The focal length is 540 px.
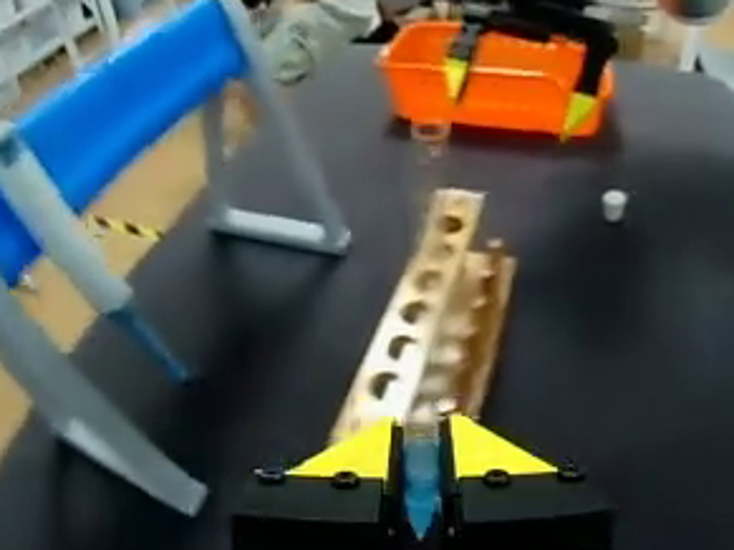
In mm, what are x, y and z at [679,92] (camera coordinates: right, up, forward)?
(469, 269, 674)

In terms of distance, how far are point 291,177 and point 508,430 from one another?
0.399 meters

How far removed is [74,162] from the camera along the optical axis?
28.2 centimetres

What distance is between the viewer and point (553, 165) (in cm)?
58.7

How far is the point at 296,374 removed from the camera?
1.444 feet

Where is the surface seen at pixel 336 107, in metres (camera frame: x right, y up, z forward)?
(-0.046, 0.241, 0.747)

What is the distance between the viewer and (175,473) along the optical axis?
0.343 metres

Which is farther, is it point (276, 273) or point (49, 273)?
point (49, 273)

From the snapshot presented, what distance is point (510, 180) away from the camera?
0.578m

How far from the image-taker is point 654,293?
43.8 centimetres

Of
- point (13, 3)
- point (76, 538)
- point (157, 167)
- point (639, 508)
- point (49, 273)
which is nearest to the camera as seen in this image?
point (639, 508)

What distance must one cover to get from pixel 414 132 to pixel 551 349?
1.186 ft

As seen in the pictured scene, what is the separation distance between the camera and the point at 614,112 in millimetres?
653

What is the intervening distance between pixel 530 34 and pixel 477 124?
260 millimetres

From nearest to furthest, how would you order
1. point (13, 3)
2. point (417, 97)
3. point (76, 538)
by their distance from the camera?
point (76, 538) → point (417, 97) → point (13, 3)

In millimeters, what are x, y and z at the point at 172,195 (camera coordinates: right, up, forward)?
(-775, 300, 2017)

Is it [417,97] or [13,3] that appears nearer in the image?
[417,97]

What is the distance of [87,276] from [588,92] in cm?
36.6

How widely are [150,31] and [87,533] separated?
380 millimetres

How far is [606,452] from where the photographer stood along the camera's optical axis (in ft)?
1.140

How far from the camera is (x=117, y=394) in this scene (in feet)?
1.458

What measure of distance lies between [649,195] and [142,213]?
1.874m

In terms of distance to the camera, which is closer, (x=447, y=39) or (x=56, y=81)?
(x=447, y=39)
